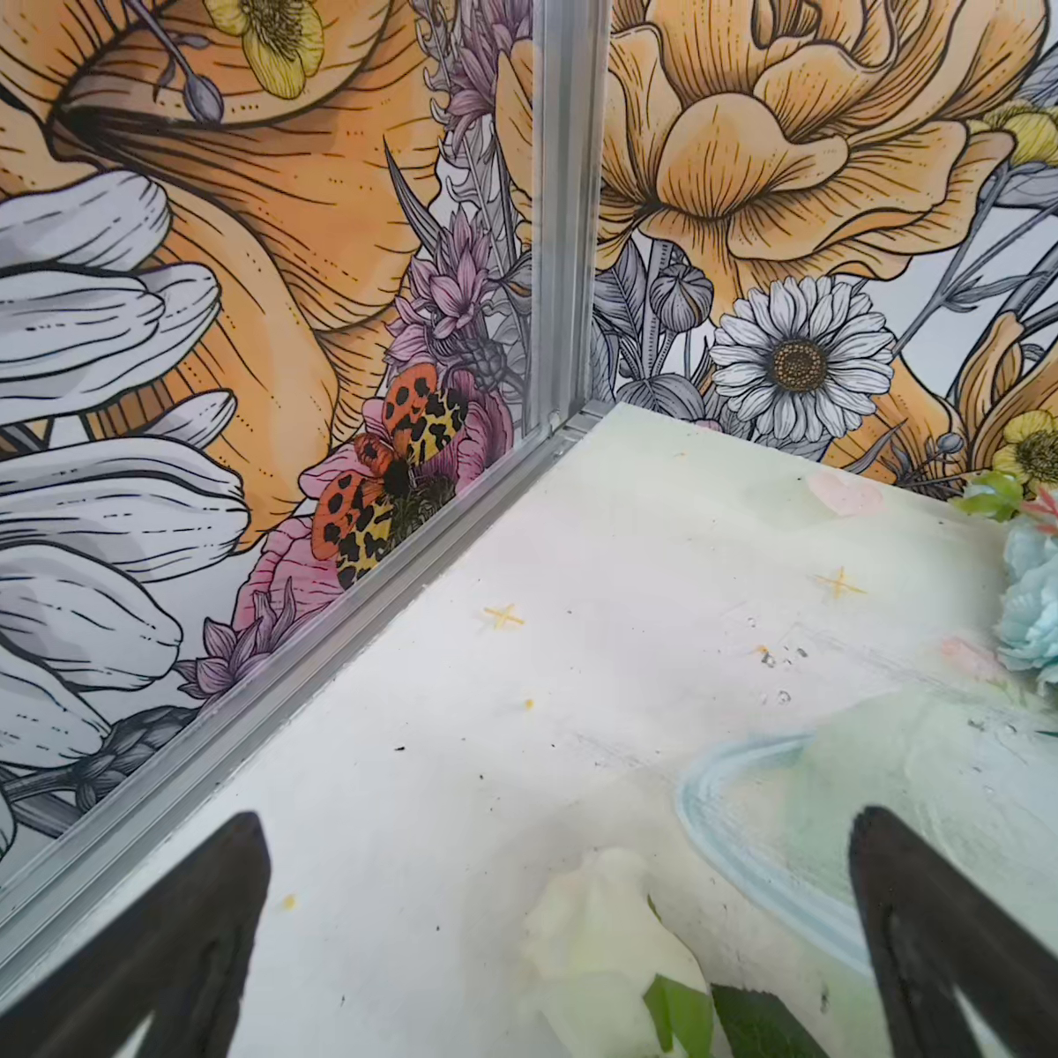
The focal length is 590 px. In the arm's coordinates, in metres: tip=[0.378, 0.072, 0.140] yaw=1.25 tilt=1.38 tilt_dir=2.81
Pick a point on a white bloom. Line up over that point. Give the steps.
White bloom: pixel (800, 350)
Where the gripper would land: (557, 1044)
Error right in the image ≈ 0.168 m
Error up in the image ≈ 0.352 m
Image right, in the arm's axes = (cos(yaw), sin(yaw)) = (cos(1.25), sin(1.25)) = (0.315, 0.949)
Image up, in the arm's axes = (-sin(yaw), cos(yaw)) = (-0.949, 0.315)
Move = error right · image right + error up · image up = 0.168 · (0.315, 0.949) + 0.352 · (-0.949, 0.315) = (-0.281, 0.270) m
New position = tip + move = (0.378, 0.072) + (-0.281, 0.270) = (0.097, 0.342) m
Distance to move = √((-0.281)² + 0.270²) = 0.390 m
Lined up already (within 0.02 m)? 0.390 ≥ 0.02, so no
